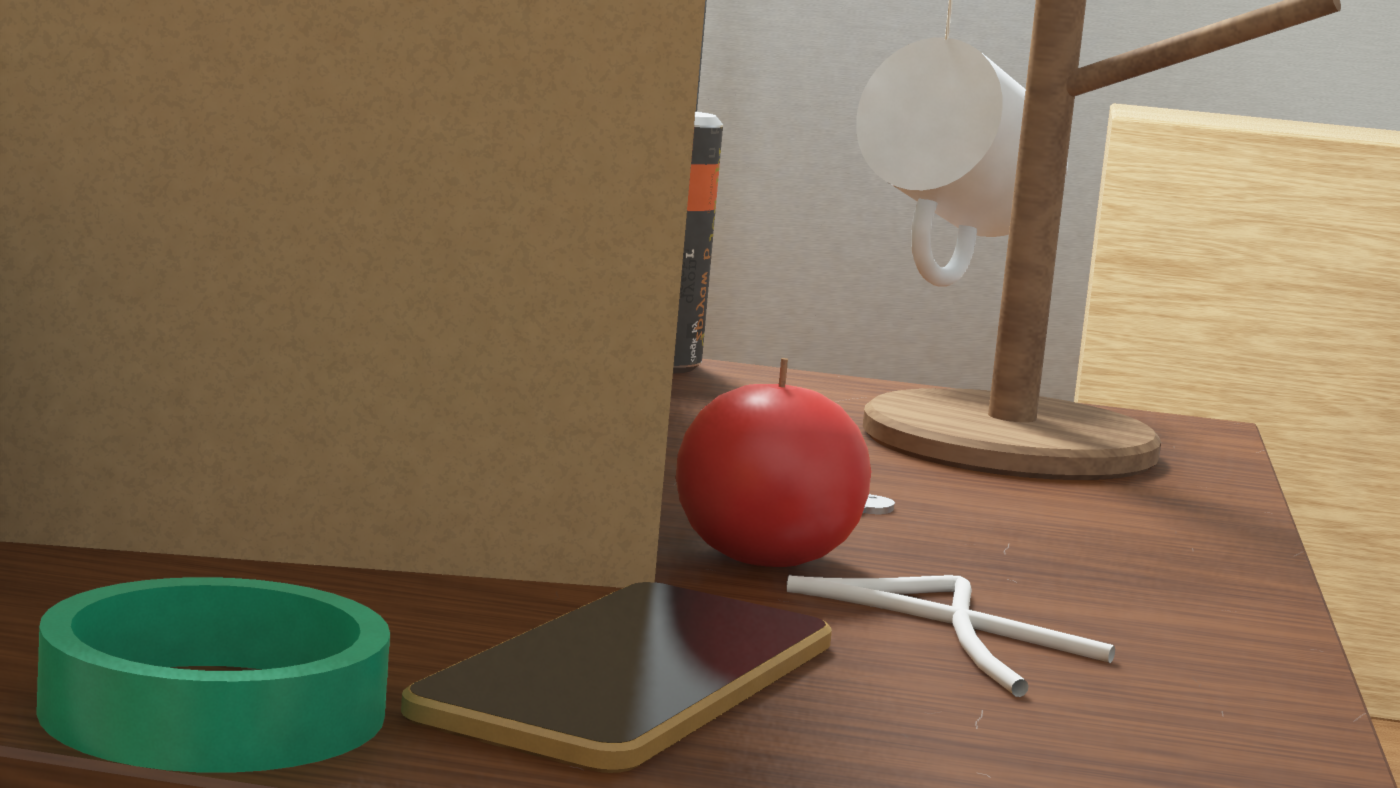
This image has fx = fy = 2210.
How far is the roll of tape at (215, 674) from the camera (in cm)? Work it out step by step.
True size: about 8.9 cm
Edge pixels: (38, 669), (386, 680)
Size in the image = sqrt((386 - 38)^2 + (680 - 669)^2) = 348 px
Depth = focal length * true size / size in the image = 2210 * 8.9 / 348 = 56.5 cm
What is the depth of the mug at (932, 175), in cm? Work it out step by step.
True size: about 12.0 cm
Edge pixels: (921, 275), (948, 38)
Size in the image = sqrt((948 - 921)^2 + (275 - 38)^2) = 239 px
Depth = focal length * true size / size in the image = 2210 * 12.0 / 239 = 111.0 cm
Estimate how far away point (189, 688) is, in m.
0.550
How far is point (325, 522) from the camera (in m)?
0.744
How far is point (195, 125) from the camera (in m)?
0.717
